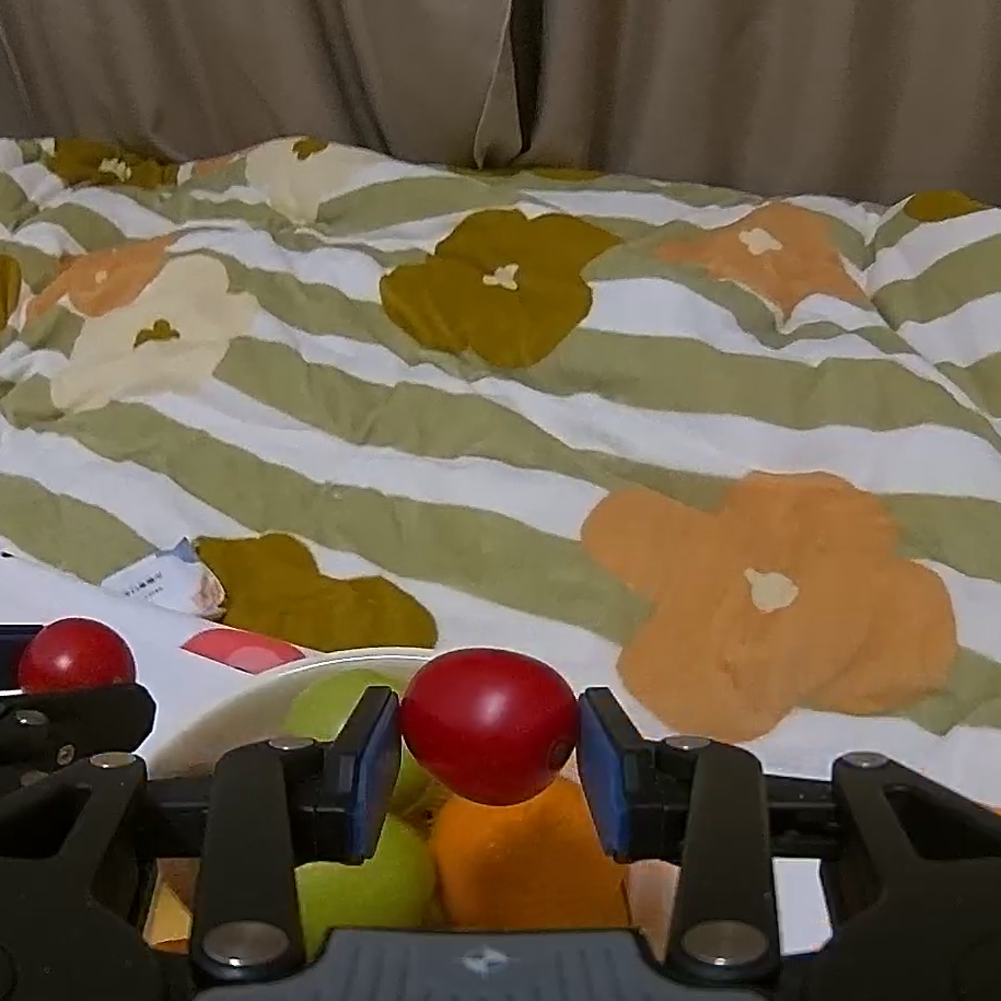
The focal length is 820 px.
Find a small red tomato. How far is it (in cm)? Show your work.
Pixel: (490, 721)
Edge pixels: (416, 673), (560, 768)
Size in pixels = √((560 - 416)² + (768 - 673)²) = 173 px
True size ≈ 3.0 cm
Depth = focal length · true size / size in pixels = 820 · 3.0 / 173 = 14.2 cm
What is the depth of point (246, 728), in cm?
28.1
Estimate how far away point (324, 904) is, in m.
0.19
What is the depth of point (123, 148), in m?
1.39
